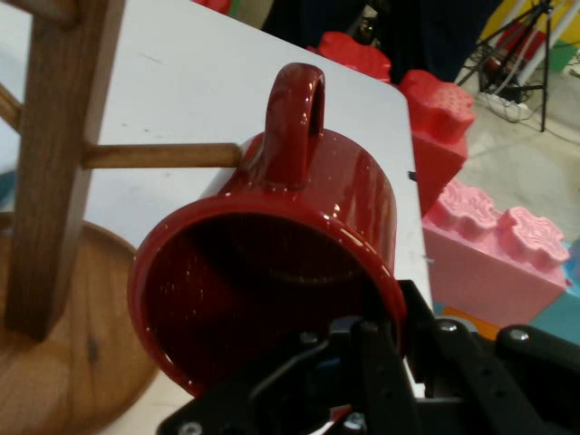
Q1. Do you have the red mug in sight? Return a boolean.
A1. True

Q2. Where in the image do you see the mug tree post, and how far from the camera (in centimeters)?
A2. 59,154, 21 cm

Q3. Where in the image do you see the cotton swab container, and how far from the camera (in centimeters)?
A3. Not in the image

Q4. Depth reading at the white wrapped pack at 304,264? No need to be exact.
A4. White wrapped pack not found

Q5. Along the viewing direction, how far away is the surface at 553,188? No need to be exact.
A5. Around 225 cm

